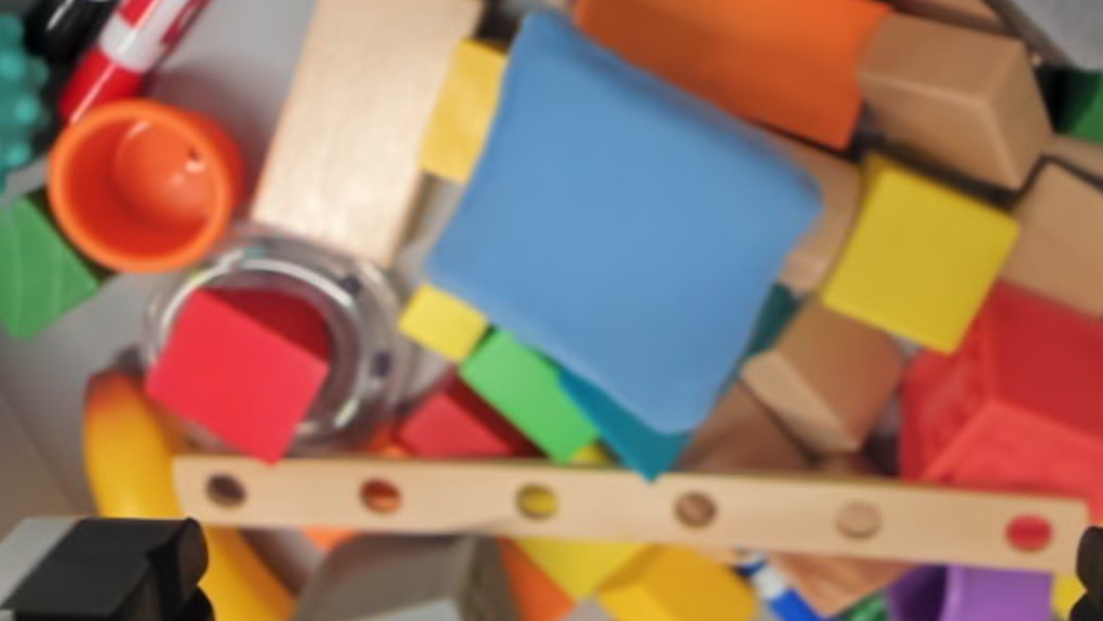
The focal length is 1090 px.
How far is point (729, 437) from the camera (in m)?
0.357
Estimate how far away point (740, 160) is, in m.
0.257
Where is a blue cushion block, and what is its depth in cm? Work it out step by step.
Location: (624, 228)
Endpoints: (539, 349), (688, 95)
Size in the image = sqrt((688 - 539)^2 + (349 - 95)^2) = 294 px
Real size: about 7.5 cm
Distance = focal length * real size / size in the image = 1090 * 7.5 / 294 = 27.8 cm
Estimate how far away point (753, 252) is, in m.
0.254
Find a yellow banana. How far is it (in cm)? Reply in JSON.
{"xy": [132, 443], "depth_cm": 35.2}
